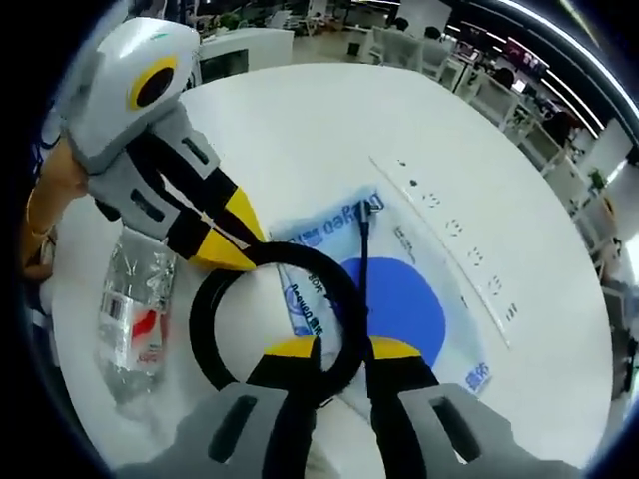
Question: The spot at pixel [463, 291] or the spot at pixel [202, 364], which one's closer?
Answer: spot at pixel [202, 364]

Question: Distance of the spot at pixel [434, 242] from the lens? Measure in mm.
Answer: 207

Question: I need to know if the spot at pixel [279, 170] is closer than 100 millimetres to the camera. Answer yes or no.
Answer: No.

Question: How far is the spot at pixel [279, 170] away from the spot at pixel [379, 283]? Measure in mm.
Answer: 160

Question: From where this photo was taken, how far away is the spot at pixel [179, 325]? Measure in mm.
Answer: 127

